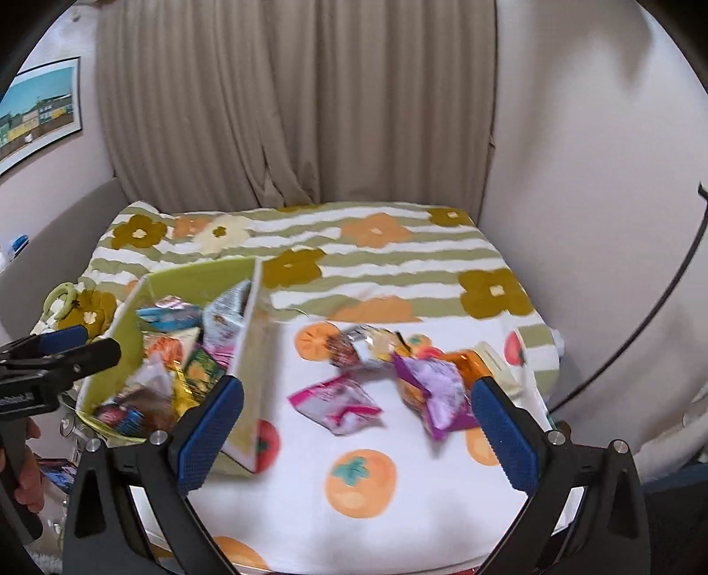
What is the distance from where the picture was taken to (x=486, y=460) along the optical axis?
29.6 cm

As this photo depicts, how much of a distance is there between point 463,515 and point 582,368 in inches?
29.26

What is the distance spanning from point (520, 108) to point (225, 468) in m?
1.450

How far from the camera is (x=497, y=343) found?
1.462ft

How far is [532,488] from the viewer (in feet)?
0.172

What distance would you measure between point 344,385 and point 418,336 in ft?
0.595

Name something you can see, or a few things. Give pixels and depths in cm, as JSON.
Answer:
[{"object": "persimmon-print bed sheet", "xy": [398, 522], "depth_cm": 24.3}, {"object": "crinkly pink foil snack packet", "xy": [338, 400], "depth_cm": 33.4}]

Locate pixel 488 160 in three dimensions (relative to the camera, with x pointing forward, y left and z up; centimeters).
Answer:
(115.1, -69.0, 73.7)

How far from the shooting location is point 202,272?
1.390 feet

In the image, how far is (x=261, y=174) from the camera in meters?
1.240

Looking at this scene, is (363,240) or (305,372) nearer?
(305,372)

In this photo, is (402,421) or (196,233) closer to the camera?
(402,421)

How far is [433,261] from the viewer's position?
0.951m

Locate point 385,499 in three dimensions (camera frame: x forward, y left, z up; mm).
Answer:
(268, -36, -240)

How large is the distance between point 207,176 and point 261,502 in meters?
1.557

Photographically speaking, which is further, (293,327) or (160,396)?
(293,327)

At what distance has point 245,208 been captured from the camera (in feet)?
4.574

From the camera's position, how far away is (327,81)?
96.5cm
